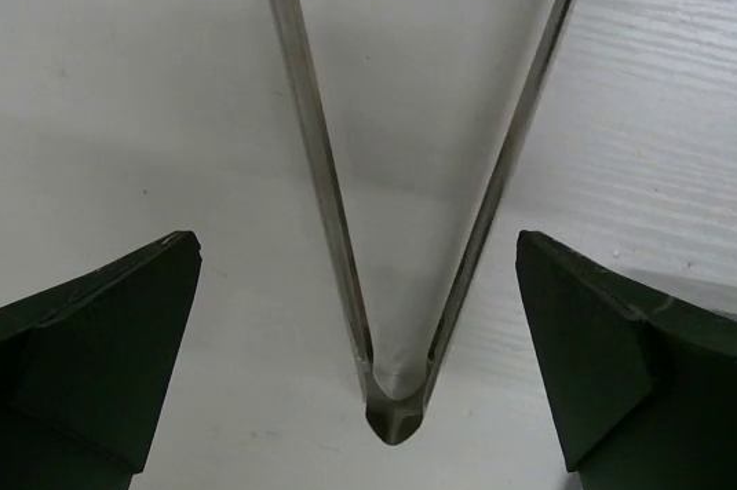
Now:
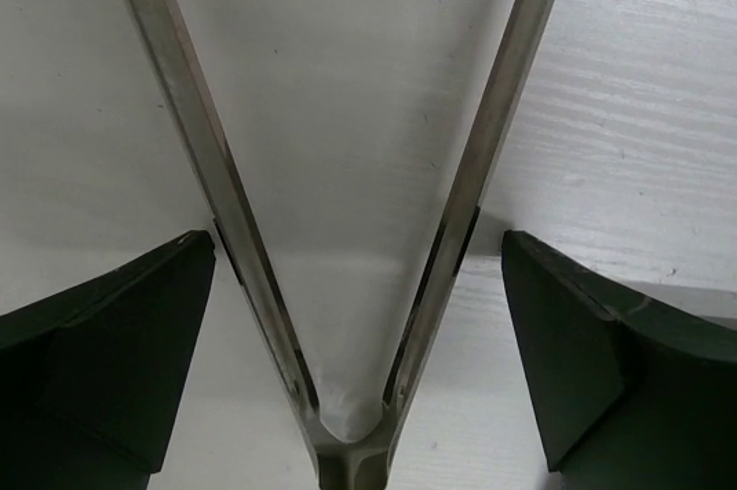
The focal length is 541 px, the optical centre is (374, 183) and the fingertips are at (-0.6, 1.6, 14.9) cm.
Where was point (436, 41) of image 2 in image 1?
[486, 56]
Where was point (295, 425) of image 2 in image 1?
[352, 376]
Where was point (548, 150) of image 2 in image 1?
[573, 149]
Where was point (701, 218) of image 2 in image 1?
[713, 217]
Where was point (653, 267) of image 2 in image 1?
[670, 261]
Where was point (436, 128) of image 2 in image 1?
[484, 125]
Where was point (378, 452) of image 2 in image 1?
[419, 410]
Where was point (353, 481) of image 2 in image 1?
[395, 431]
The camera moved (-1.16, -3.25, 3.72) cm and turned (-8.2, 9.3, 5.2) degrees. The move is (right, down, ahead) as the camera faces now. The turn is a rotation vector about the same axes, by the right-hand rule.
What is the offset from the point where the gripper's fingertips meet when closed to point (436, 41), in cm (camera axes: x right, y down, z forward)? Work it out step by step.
In image 1: (486, 56)
Lens distortion: small
Corrected for the turn = (486, 56) rotated by (8.2, -9.3, -5.2) degrees = (384, -32)
Shift in y = -32 - 41 = -73 px
Pixels from centre = -32 - 183 = -215 px
Depth = (focal length * move down - pixels from centre * move ahead) / shift = (541 * (-3.25) - (-215) * 3.72) / (-73) = (-1758.25 - (-799.8)) / (-73) = -958.45 / (-73) = 13.1 cm
Right of the camera = (x - centre x) * depth / focal length = (436 - 374) * 13.1 / 541 = 1.5 cm
Down from the camera = (y - centre y) * depth / focal length = (41 - 183) * 13.1 / 541 = -3.4 cm
Offset = (right, down, depth) - fingertips = (1.5, -3.4, 13.1) - (-0.6, 1.6, 14.9) = (2.1, -5.0, -1.8) cm
If I closed now, would that point be between the fingertips? no
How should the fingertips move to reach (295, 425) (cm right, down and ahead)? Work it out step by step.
In image 1: (352, 376)
Lens distortion: small
Corrected for the turn = (352, 376) rotated by (8.2, -9.3, -5.2) degrees = (279, 300)
Shift in y = 300 - 425 = -125 px
Pixels from centre = 300 - 183 = 117 px
Depth = (focal length * move down - pixels from centre * move ahead) / shift = (541 * (-3.25) - 117 * 3.72) / (-125) = (-1758.25 - 435.24) / (-125) = -2193.49 / (-125) = 17.5 cm
Right of the camera = (x - centre x) * depth / focal length = (295 - 374) * 17.5 / 541 = -2.6 cm
Down from the camera = (y - centre y) * depth / focal length = (425 - 183) * 17.5 / 541 = 7.8 cm
Offset = (right, down, depth) - fingertips = (-2.6, 7.8, 17.5) - (-0.6, 1.6, 14.9) = (-2.0, 6.2, 2.6) cm
If I closed now, would that point be between the fingertips? no
